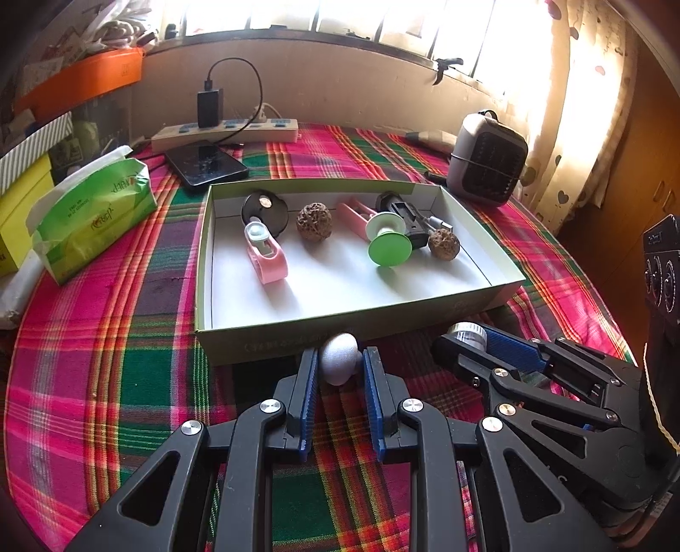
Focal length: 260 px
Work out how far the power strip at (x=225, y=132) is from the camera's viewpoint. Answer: 33.0 cm
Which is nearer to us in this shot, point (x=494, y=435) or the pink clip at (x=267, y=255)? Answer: Point (x=494, y=435)
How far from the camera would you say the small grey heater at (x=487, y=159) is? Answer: 29.1 cm
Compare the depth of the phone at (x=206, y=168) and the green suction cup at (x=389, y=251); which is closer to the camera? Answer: The green suction cup
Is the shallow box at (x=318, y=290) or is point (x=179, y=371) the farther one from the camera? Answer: The shallow box at (x=318, y=290)
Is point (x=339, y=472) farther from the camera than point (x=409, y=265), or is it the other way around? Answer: Point (x=409, y=265)
